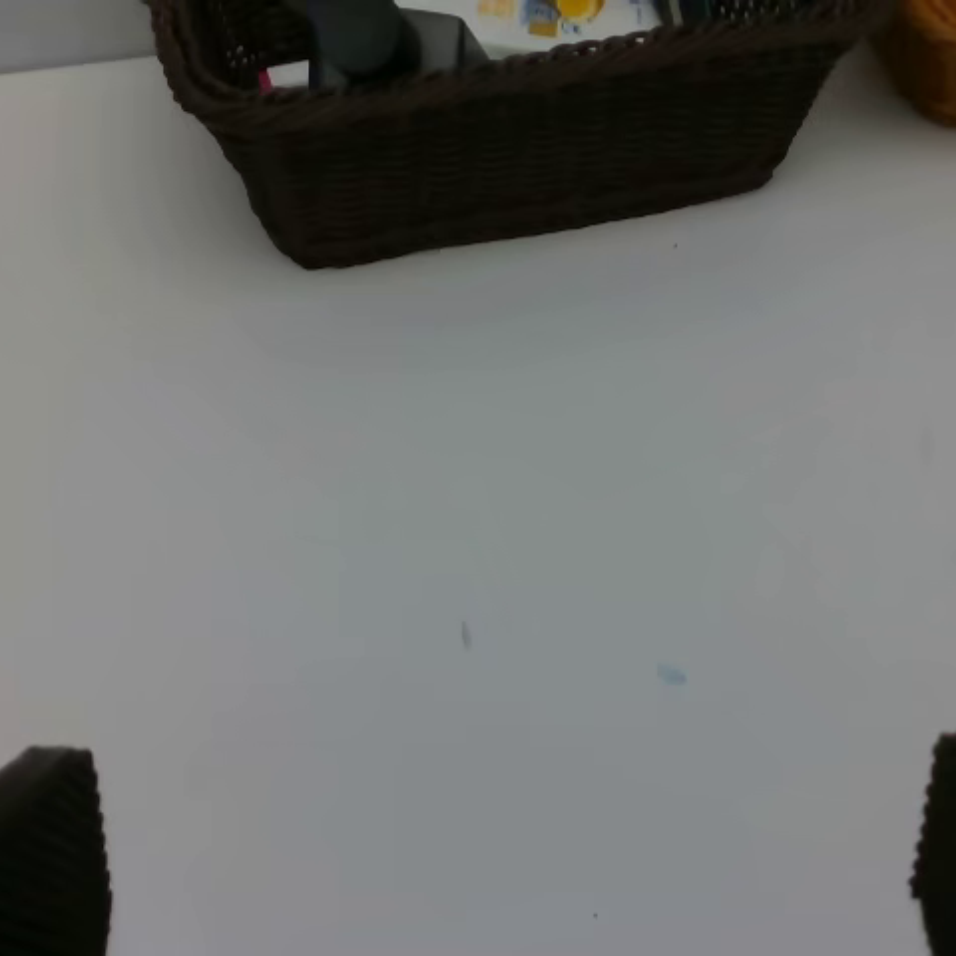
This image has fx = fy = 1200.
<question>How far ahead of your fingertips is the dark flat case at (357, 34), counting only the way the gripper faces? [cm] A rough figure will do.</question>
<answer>Along the gripper's pointing direction, the dark flat case at (357, 34) lies ahead of the fingertips by 40 cm.</answer>
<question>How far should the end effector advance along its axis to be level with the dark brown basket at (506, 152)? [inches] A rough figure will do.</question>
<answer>In the pointing direction, the distance still to close between the jaws and the dark brown basket at (506, 152) is 16 in.</answer>
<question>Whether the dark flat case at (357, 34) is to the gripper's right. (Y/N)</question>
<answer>N.</answer>
